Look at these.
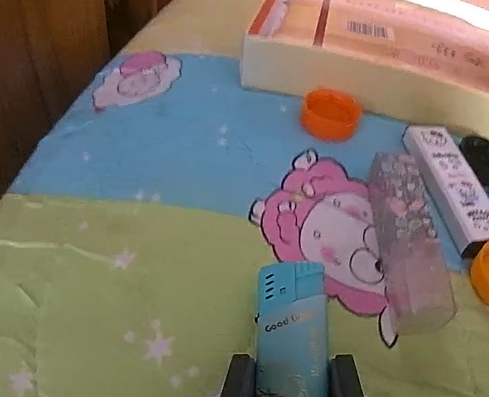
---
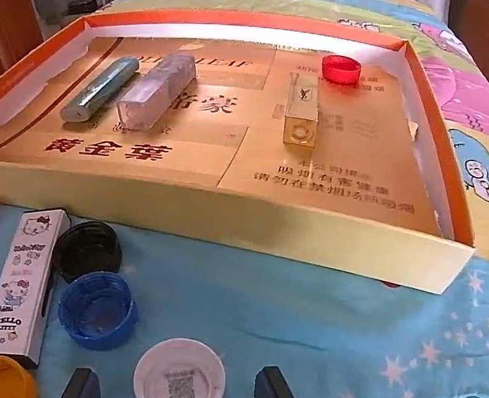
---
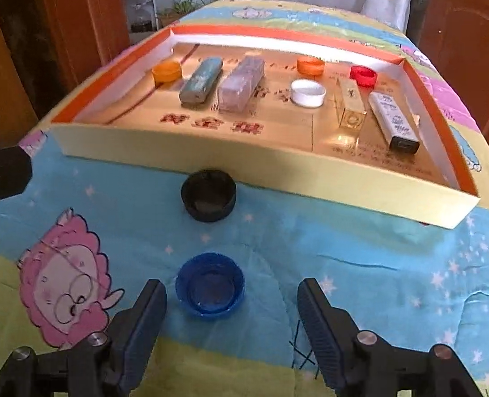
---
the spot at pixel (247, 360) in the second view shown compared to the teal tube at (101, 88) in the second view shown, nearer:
spot at pixel (247, 360) in the second view shown
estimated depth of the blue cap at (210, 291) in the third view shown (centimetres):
12
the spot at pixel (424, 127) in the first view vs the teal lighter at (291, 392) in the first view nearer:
teal lighter at (291, 392) in the first view
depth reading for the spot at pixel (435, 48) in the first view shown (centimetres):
29
